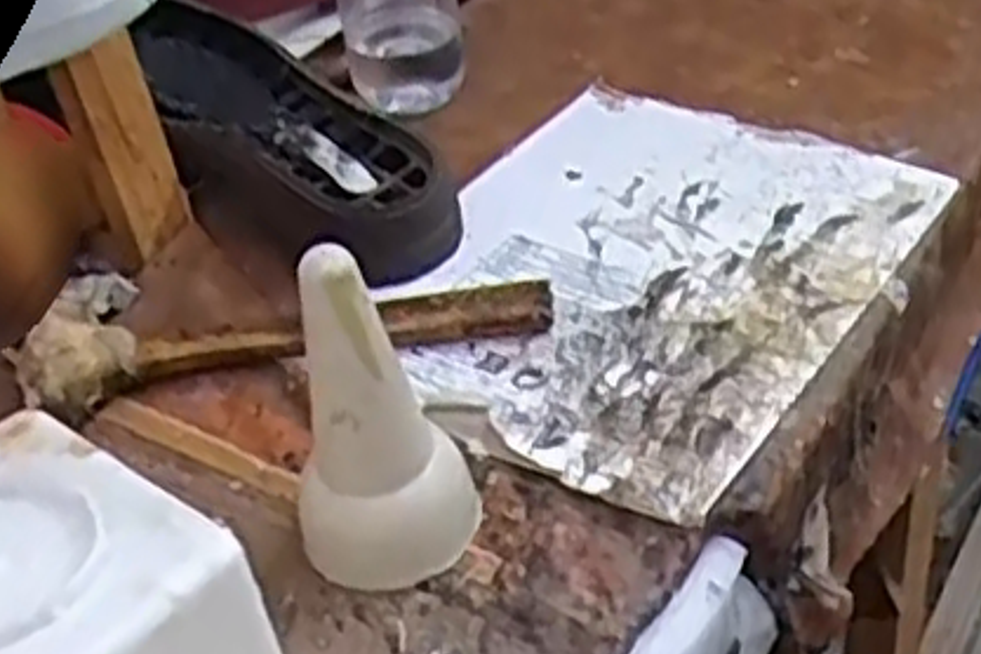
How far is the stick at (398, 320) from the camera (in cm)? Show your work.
Edges: (132, 362), (552, 303)
Actual span ~ 19.7 cm
Span in pixels = sqrt((552 - 132)**2 + (362 - 303)**2) = 424 px
Focal length ~ 1320 px
Distance from the camera = focal length * actual span / span in pixels = 1320 * 19.7 / 424 = 61.3 cm
